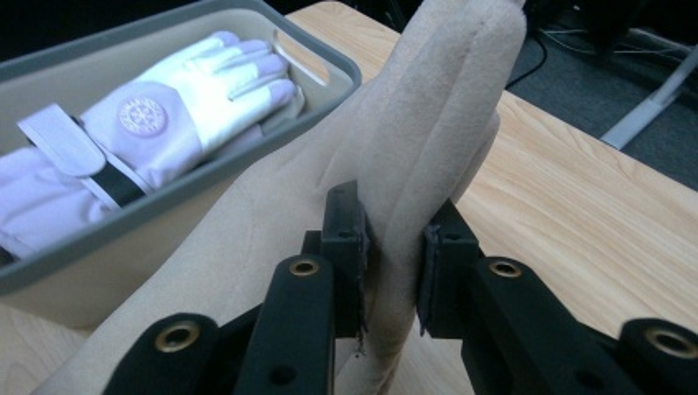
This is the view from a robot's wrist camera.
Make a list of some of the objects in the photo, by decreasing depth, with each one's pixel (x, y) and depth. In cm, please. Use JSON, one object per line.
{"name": "white lavender glove", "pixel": [153, 129], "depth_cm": 25.0}
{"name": "gray plastic bin", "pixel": [79, 280], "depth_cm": 19.7}

